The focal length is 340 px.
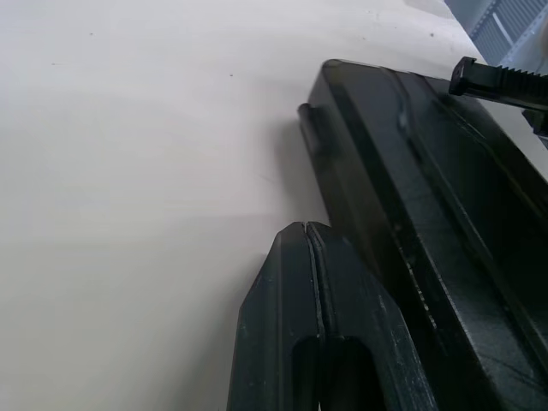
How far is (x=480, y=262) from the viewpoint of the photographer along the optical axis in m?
0.082

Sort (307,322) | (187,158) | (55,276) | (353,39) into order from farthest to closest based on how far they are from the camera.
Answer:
(353,39) > (187,158) > (55,276) > (307,322)

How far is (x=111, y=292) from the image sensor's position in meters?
0.085

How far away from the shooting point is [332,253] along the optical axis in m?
0.076

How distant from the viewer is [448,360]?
69mm

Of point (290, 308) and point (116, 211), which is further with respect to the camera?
point (116, 211)

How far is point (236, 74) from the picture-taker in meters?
0.154

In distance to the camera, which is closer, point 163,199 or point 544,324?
point 544,324

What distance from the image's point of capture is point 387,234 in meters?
0.087

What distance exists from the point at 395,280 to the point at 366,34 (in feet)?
0.676

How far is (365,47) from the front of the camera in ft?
0.714

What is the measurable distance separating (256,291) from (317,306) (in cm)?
1.3

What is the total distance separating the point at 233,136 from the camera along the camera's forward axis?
0.128 meters

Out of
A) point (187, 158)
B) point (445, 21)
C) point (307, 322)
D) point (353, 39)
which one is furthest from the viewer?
point (445, 21)

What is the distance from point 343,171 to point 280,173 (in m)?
0.025

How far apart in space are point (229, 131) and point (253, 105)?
0.022 m

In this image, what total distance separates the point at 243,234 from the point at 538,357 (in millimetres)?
76

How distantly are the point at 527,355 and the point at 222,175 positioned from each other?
0.306 ft

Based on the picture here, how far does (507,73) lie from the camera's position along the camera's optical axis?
0.136 m

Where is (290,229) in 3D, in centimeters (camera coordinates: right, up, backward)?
(0.5, -0.6, -8.9)

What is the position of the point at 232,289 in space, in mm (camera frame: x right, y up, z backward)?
(-11, -22, -92)

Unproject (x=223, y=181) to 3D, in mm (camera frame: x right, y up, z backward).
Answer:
(-16, 8, -113)
